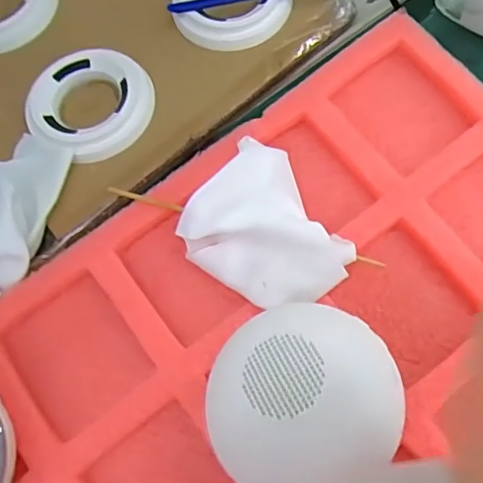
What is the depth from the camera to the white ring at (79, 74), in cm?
31.3
